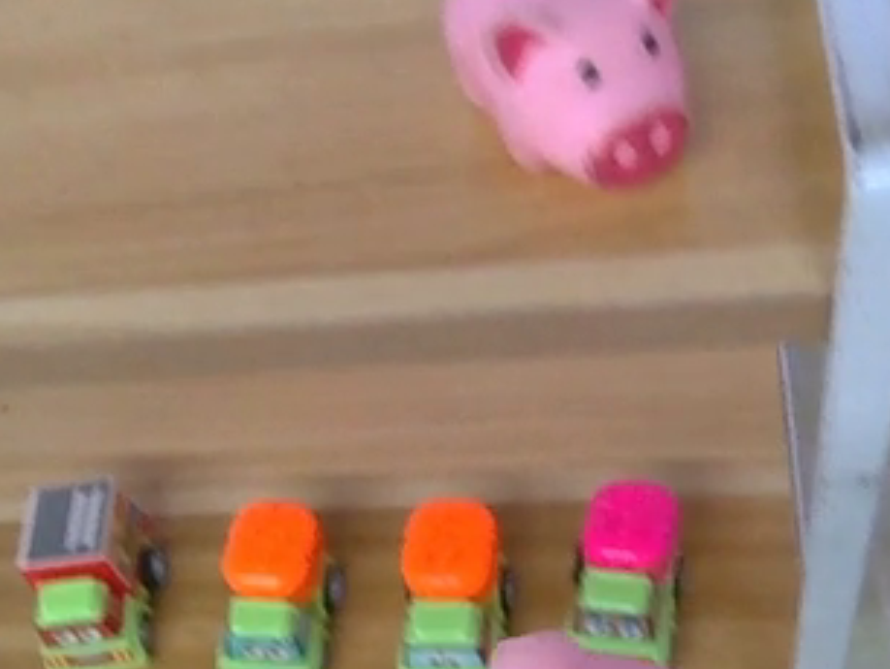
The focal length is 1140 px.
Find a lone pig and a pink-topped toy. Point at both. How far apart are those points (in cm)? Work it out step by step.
Lone pig: at (571, 59), depth ≈ 16.8 cm
Pink-topped toy: at (629, 571), depth ≈ 30.6 cm
Gap across the image ≈ 8.9 cm
Depth gap = 30.6 − 16.8 = 13.8 cm
Total distance = √(gap across the image² + depth gap²) = √(8.9² + 13.8²) = 16.4 cm
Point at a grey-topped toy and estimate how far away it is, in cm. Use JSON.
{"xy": [85, 583], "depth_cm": 32.4}
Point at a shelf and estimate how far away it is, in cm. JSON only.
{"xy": [199, 100], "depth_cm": 20.9}
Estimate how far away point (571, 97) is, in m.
0.170
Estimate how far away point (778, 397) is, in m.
0.371
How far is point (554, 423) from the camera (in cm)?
37.4
